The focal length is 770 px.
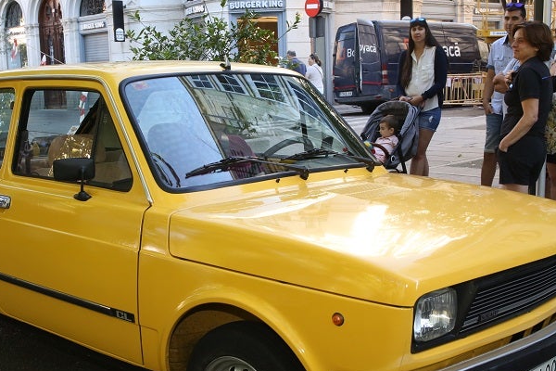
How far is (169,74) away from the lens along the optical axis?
3.80 m

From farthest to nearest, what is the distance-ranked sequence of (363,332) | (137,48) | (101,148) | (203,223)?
1. (137,48)
2. (101,148)
3. (203,223)
4. (363,332)

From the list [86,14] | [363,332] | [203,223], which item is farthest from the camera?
[86,14]

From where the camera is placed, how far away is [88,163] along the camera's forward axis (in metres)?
3.44

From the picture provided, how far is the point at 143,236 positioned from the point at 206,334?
0.50 m

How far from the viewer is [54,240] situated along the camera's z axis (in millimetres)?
3616

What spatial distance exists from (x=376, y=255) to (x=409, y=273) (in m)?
0.14

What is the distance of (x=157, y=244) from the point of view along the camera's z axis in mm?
3166

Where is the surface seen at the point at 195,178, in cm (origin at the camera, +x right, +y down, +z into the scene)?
(-37, -3, 341)

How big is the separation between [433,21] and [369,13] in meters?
2.48

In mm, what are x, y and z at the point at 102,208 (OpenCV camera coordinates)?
(-788, 102, 3430)

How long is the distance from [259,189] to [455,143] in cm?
1286

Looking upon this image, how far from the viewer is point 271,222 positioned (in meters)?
3.01

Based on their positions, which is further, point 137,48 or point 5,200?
point 137,48

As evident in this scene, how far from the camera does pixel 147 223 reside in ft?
10.6

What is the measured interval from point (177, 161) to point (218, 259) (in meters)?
0.67

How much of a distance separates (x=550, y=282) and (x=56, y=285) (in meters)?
2.22

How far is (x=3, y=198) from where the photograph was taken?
393cm

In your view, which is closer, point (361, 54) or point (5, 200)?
point (5, 200)

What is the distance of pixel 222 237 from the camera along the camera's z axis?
295 centimetres

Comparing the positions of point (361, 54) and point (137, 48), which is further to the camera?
point (361, 54)

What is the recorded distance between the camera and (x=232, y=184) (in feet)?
11.4

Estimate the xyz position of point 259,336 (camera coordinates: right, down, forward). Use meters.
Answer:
(-0.07, 0.56, 2.86)
